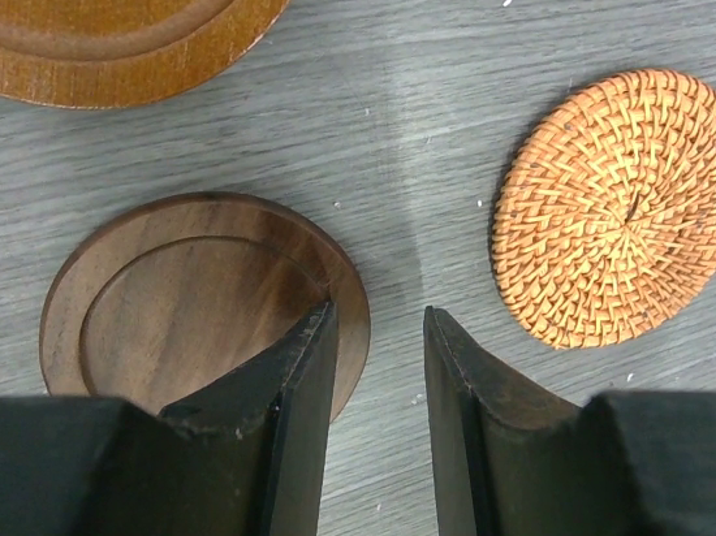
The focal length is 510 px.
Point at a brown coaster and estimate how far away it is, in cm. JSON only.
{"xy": [193, 281], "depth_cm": 13.6}
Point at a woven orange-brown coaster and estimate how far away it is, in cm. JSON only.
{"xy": [621, 206], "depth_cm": 16.9}
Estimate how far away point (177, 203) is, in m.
0.129
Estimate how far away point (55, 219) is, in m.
0.127
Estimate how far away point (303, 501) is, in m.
0.093
